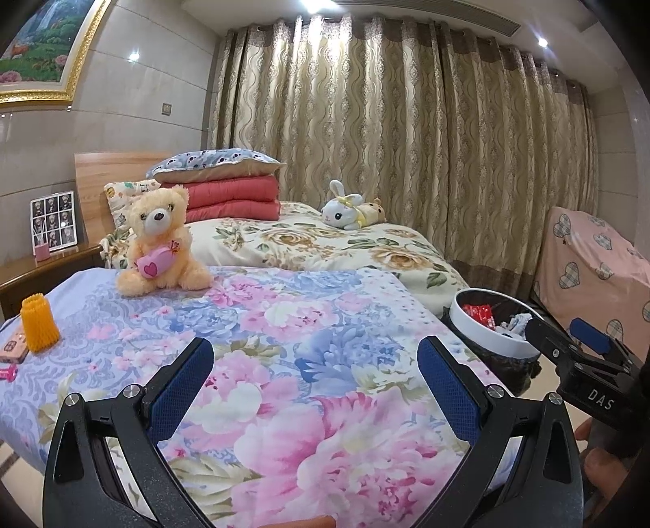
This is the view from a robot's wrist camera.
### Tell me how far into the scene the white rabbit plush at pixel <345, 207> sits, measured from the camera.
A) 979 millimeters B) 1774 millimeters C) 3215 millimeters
A

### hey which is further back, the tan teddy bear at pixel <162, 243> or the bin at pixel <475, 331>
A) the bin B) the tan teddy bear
B

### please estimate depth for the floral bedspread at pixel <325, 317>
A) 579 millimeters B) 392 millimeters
B

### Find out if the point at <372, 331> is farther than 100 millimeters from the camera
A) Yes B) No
A

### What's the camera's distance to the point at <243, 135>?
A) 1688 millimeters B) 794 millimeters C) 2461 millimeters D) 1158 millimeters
A

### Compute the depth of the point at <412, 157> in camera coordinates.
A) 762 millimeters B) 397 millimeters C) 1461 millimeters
C

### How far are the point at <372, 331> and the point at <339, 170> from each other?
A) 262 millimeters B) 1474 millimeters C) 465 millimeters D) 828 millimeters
B

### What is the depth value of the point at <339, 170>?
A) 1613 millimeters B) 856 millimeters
A

